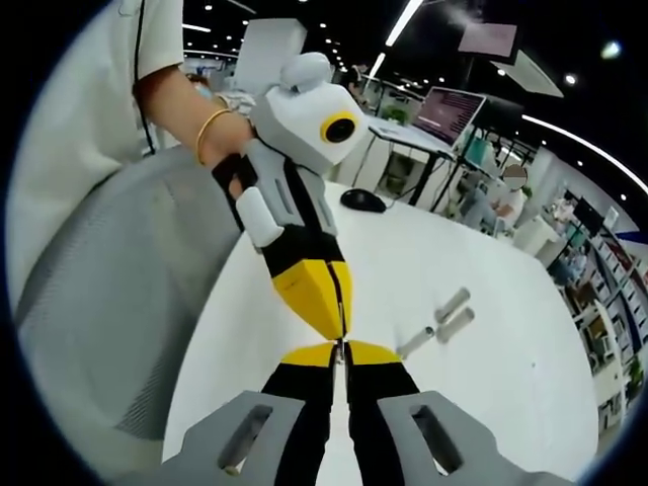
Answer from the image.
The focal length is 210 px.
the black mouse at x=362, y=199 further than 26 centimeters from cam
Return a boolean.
True
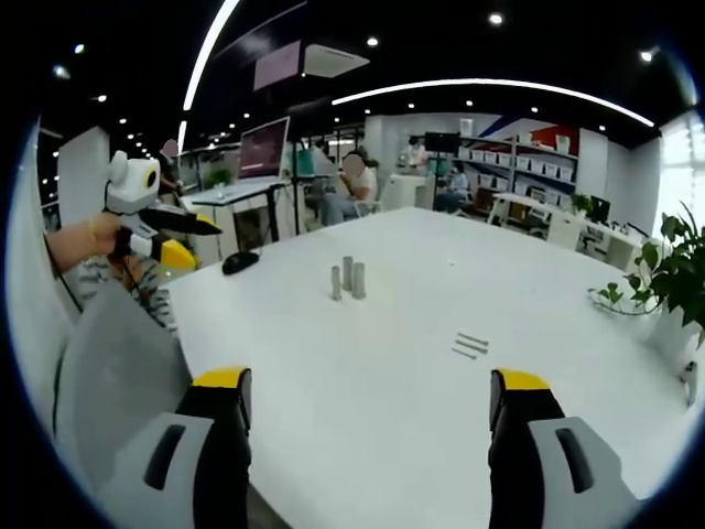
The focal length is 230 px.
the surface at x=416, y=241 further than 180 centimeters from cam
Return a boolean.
False
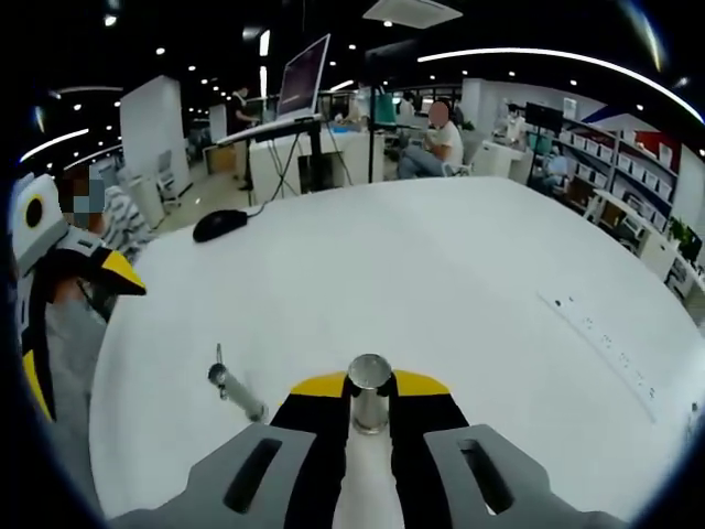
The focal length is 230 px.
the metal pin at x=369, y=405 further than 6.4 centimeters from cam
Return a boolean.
True
